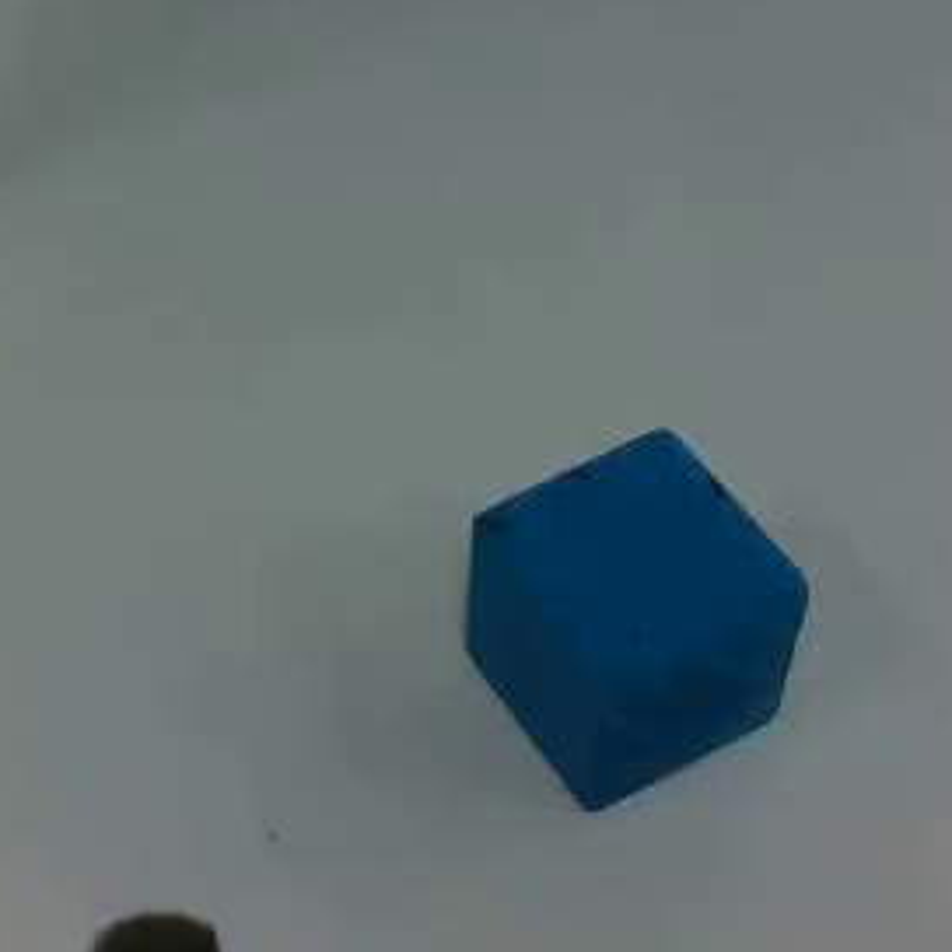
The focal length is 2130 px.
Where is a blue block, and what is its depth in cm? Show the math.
Location: (635, 617)
Opposite edges: (558, 473), (708, 750)
Size in pixels = √((708 - 558)² + (750 - 473)²) = 315 px
Physical size ≈ 6.5 cm
Distance from the camera = focal length × physical size / size in pixels = 2130 × 6.5 / 315 = 44.0 cm
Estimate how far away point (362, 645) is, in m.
0.469
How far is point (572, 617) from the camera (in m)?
0.414
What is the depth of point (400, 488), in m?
0.496
